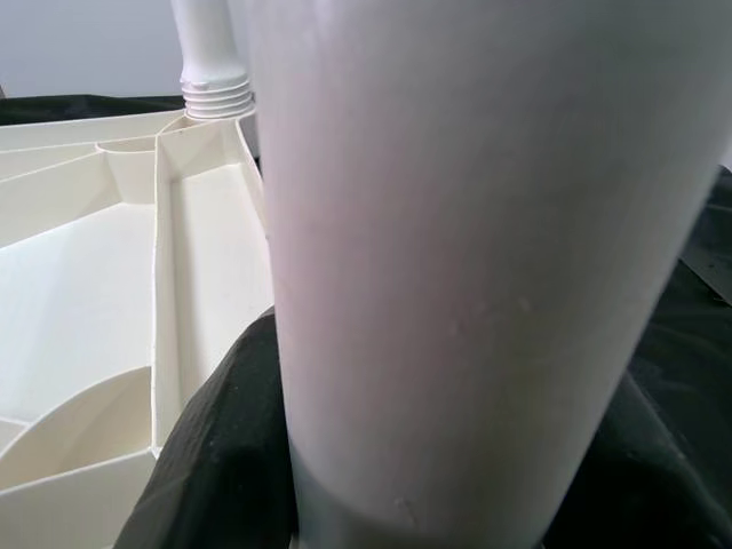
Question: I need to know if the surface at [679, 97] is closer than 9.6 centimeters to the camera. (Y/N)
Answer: Y

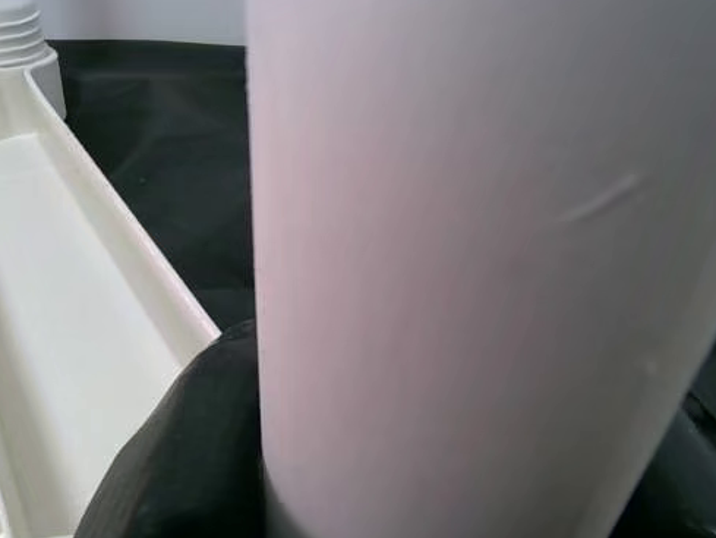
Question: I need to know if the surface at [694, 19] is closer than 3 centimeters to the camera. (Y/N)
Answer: N

